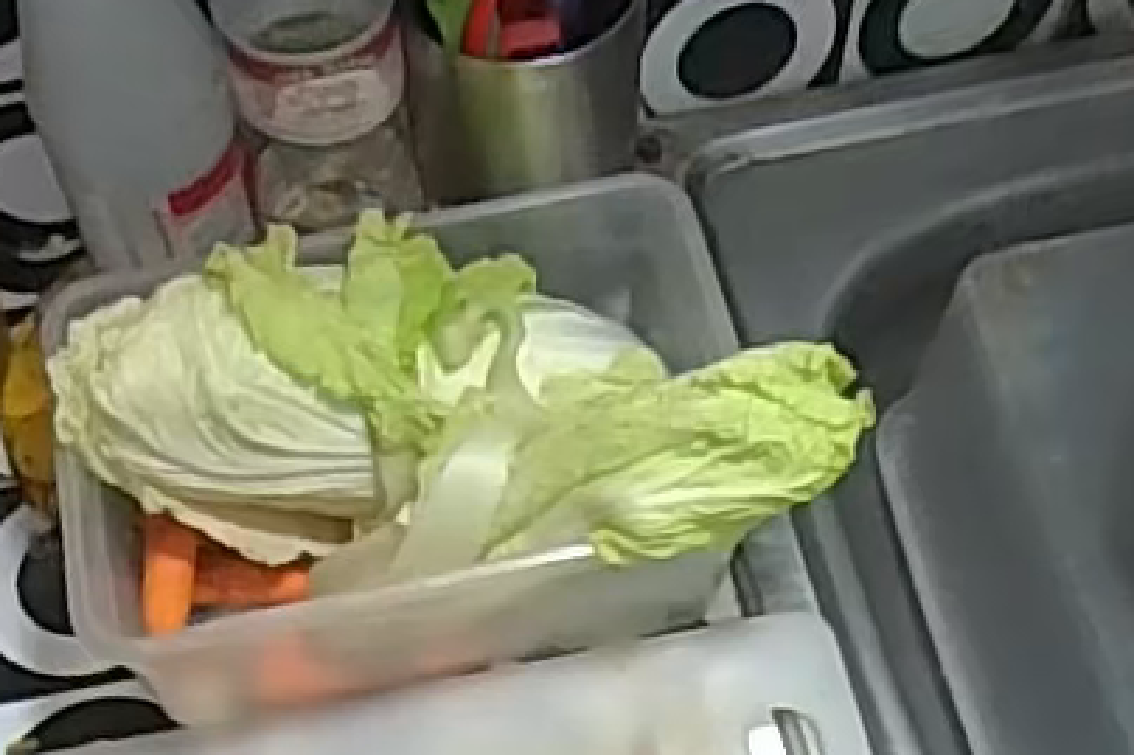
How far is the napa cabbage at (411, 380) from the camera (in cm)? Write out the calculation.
Opposite edges: (56, 440), (842, 355)
Real span: about 27.0 cm
Span in the image = sqrt((842 - 56)^2 + (440 - 355)^2) = 791 px
Focal length: about 1610 px
Distance = focal length * real span / span in the image = 1610 * 27.0 / 791 = 55.0 cm
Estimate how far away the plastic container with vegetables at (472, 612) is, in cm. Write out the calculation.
Opposite edges: (53, 474), (736, 340)
Real span: about 24.9 cm
Span in the image = sqrt((736 - 53)^2 + (474 - 340)^2) = 696 px
Distance = focal length * real span / span in the image = 1610 * 24.9 / 696 = 57.6 cm
